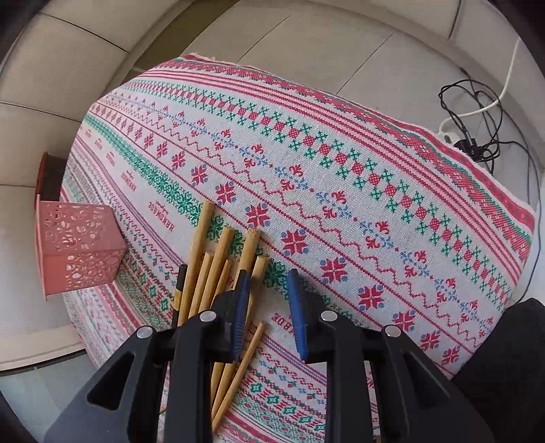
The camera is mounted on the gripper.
Compared with the spot at pixel x=298, y=255, is the spot at pixel x=161, y=223 farther from the camera? -> yes
The spot at pixel x=142, y=314 closer than the spot at pixel x=249, y=325? -> no
How far into the scene is the spot at pixel x=318, y=243, counting from the camera? I need it in centimetres. Round it. Tell me briefly. -> 12 cm.
What's the depth of the spot at pixel x=262, y=191 in this frame? I need it in centimetres. Round it. Answer in a sentence. -> The camera is 13 cm from the spot at pixel x=262, y=191.
What's the distance to the spot at pixel x=244, y=63 from the camera position? I need it in centimetres. Round it. Answer in a sentence. -> I'd estimate 43 cm.
Please compute the straight-line distance between the spot at pixel x=142, y=314 and the spot at pixel x=318, y=243. I need it in centimetres. Round it. Tell me briefly. -> About 19 cm.
Kindly provide the distance between the spot at pixel x=249, y=325 and the spot at pixel x=161, y=223. I need it in centimetres. Round it. Tell me briefly. -> ~11 cm
